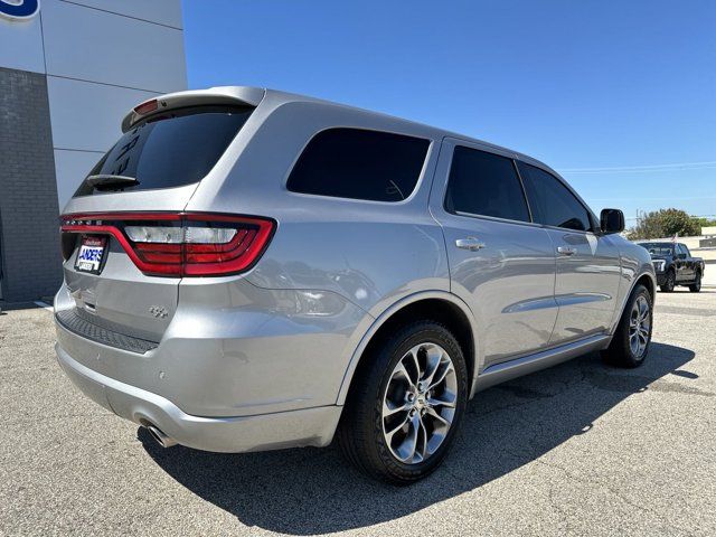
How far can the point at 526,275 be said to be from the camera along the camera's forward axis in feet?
10.5

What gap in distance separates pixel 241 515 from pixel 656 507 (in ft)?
6.35

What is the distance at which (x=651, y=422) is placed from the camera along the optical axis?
3377 millimetres

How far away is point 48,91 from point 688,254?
20.0m

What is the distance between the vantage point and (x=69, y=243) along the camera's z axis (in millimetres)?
2691

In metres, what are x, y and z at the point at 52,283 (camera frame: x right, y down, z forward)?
(-6.26, 0.31, 10.15)

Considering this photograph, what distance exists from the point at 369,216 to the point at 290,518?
1.42m

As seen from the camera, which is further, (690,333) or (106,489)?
(690,333)

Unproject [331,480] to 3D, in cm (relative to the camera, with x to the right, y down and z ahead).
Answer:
(-14, 110, 258)

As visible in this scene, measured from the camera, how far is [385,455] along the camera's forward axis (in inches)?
93.1

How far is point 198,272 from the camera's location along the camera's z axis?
6.23ft

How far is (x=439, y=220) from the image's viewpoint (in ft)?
8.83

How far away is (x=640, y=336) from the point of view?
16.0ft

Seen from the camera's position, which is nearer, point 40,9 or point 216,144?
point 216,144

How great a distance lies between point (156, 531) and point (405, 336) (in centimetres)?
139

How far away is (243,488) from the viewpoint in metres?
2.49

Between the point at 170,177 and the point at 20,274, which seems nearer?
the point at 170,177

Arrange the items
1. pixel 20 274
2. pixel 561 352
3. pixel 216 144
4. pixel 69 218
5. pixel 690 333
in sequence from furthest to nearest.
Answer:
pixel 20 274, pixel 690 333, pixel 561 352, pixel 69 218, pixel 216 144

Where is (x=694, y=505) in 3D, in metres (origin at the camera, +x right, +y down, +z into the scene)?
(1.60, 1.12, 2.36)

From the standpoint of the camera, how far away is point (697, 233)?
69.8 meters

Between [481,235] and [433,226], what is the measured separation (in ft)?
1.43

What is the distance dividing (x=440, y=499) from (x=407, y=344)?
76cm

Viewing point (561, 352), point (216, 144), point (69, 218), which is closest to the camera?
point (216, 144)
